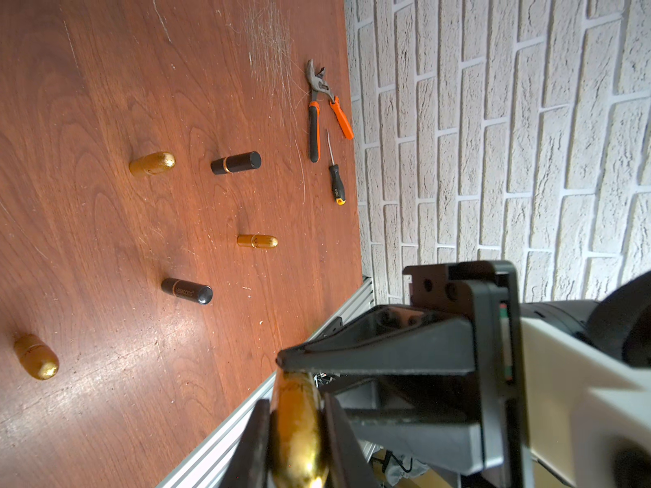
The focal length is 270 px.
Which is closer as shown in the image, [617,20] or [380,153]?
[617,20]

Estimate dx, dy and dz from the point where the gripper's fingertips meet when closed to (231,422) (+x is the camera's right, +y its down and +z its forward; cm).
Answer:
(-14.4, 21.7, 32.8)

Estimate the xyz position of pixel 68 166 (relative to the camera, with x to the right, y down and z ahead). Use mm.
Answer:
(-247, -70, 241)

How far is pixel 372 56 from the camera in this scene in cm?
69.9

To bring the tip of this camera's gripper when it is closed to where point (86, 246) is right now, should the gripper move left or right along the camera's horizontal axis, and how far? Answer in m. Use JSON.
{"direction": "left", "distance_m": 0.233}

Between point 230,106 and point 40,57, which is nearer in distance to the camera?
point 40,57

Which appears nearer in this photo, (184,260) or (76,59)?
(76,59)

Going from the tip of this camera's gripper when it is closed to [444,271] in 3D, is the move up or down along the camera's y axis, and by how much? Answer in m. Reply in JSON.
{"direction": "up", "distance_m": 0.040}

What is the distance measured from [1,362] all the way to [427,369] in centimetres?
33.6

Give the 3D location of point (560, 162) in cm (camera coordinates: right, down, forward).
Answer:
(44.4, -14.6, 57.5)

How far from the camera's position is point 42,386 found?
22.9cm

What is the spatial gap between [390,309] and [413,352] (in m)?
0.05

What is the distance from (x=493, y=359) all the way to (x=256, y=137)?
1.388ft

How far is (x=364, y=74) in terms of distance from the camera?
72.2 centimetres

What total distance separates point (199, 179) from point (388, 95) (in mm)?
541

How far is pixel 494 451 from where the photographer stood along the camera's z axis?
0.406ft

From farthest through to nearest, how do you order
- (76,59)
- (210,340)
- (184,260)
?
1. (210,340)
2. (184,260)
3. (76,59)

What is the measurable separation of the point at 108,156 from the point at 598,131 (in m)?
0.77

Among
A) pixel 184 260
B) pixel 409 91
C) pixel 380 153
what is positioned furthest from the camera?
pixel 380 153

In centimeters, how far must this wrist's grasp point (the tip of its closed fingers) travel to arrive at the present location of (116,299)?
28.9

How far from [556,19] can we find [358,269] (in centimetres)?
59.6

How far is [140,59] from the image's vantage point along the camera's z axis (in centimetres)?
29.2

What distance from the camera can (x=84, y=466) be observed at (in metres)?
0.26

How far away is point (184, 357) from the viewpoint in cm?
35.0

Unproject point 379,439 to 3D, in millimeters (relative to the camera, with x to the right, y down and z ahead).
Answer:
(22, 78, 117)

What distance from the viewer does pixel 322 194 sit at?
2.034ft

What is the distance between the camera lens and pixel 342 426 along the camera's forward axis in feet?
0.25
